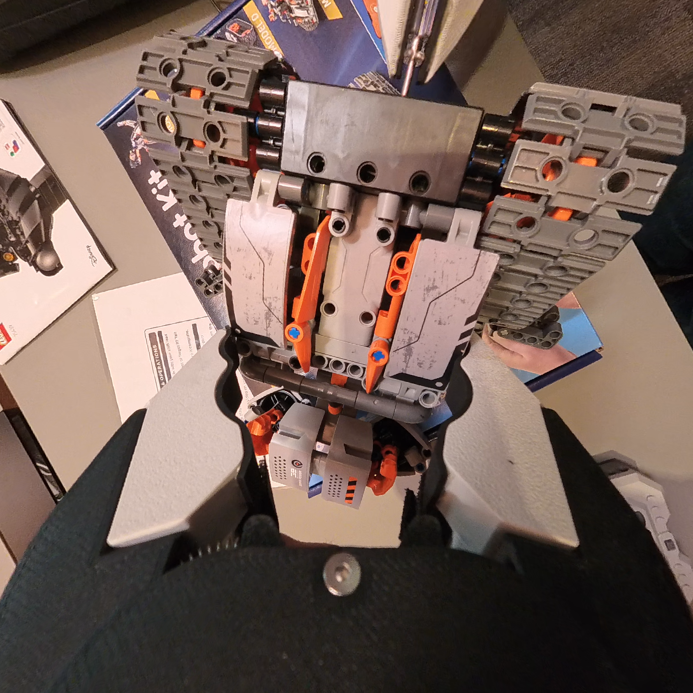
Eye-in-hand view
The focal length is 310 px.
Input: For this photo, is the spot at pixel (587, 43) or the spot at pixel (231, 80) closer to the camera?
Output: spot at pixel (231, 80)
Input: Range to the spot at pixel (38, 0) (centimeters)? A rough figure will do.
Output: 25
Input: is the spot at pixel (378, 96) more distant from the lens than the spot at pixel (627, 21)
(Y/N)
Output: N.
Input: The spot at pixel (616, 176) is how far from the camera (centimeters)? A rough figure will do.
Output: 8
